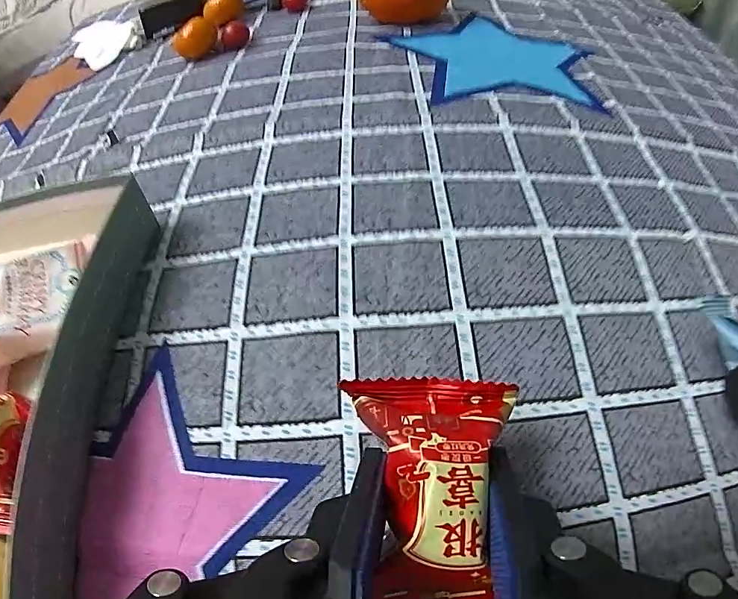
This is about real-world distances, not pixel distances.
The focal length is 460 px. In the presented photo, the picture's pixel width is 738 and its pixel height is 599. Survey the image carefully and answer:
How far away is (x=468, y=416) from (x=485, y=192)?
12.7cm

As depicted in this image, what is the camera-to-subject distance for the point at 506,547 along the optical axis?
74mm

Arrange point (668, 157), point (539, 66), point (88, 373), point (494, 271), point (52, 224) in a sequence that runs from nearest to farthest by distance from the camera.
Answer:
1. point (88, 373)
2. point (494, 271)
3. point (52, 224)
4. point (668, 157)
5. point (539, 66)

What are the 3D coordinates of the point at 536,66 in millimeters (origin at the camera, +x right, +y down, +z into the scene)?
(110, -167, 277)

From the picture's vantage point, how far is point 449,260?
0.590 ft

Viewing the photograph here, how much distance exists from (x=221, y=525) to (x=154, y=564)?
0.029m

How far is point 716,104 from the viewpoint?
26.4 centimetres

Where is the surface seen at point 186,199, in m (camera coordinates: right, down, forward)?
(-0.091, -0.051, 0.213)

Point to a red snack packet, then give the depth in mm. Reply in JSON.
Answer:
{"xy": [436, 496], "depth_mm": 93}

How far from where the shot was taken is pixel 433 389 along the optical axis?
0.110m

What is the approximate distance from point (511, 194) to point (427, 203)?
0.131 ft

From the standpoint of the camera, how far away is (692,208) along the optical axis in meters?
0.195

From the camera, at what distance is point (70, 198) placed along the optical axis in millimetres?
187

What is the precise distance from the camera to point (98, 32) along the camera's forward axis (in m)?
0.359

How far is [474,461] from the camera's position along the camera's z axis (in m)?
0.097

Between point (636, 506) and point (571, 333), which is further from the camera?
point (571, 333)

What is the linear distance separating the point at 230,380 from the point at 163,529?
0.190ft

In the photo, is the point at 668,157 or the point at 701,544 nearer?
the point at 701,544

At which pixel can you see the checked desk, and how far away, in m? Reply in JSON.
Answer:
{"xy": [444, 257], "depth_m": 0.181}
